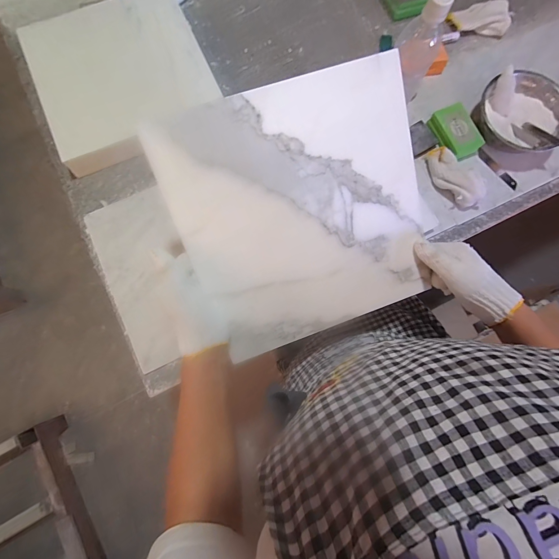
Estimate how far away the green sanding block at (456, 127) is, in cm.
53.6
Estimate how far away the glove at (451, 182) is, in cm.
52.0
